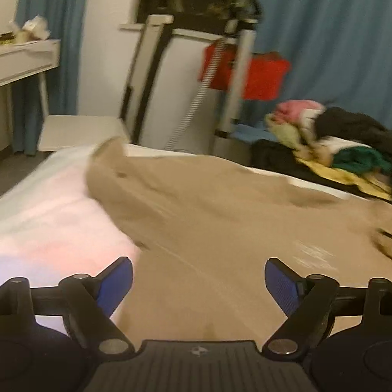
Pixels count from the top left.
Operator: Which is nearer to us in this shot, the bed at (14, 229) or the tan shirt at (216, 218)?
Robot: The bed.
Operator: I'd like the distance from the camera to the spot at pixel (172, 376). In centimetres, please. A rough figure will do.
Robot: ~5 centimetres.
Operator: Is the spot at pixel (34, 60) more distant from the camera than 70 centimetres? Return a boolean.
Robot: True
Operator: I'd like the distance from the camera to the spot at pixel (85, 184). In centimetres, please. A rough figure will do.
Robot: ~38 centimetres.
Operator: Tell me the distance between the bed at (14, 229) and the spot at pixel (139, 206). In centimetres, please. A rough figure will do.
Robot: ~17 centimetres.
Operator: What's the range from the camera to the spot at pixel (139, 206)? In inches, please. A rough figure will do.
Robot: ~14 inches.
